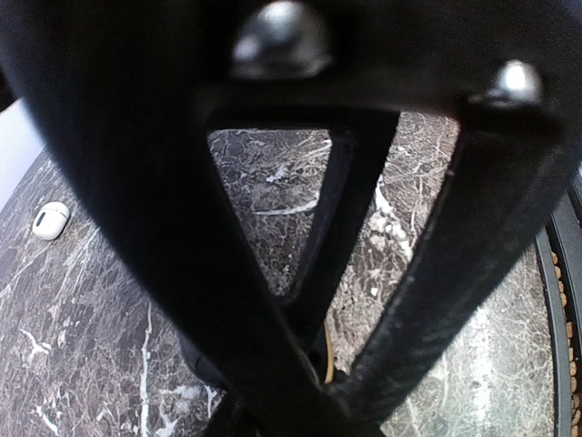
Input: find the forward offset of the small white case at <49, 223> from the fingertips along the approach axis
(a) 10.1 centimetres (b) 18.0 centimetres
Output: (b)
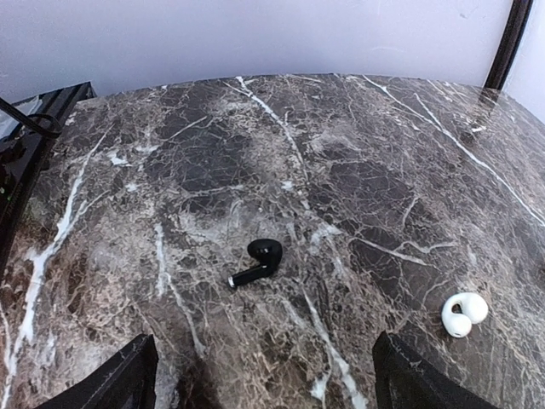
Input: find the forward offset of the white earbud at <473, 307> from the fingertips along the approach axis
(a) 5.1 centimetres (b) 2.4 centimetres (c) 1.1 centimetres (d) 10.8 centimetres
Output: (b)
